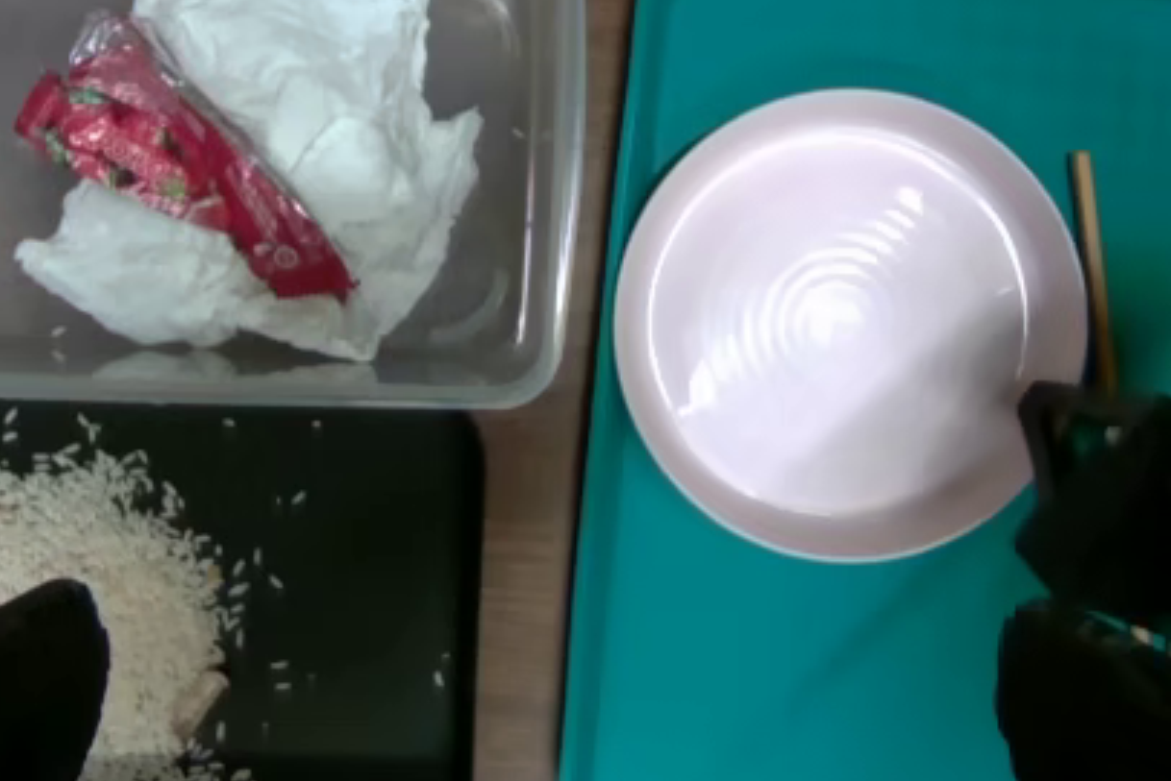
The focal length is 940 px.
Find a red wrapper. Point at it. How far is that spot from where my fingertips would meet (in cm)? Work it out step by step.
Where the fingertips would meet: pixel (548, 634), depth ~ 9.5 cm
Red wrapper: pixel (165, 157), depth ~ 35.2 cm
Ahead = object depth - fingertip depth = 35.2 - 9.5 = 25.7 cm
Right of the fingertips ~ -14.6 cm
Down from the fingertips ~ -8.8 cm
Straight-line distance = sqrt(ahead**2 + right**2 + down**2) = sqrt(25.7**2 + (-14.6)**2 + (-8.8)**2) = 30.8 cm
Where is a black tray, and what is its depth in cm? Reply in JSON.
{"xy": [379, 560], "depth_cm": 38.4}
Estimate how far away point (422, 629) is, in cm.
38.4
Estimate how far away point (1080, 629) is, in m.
0.084
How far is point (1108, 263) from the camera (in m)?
0.399
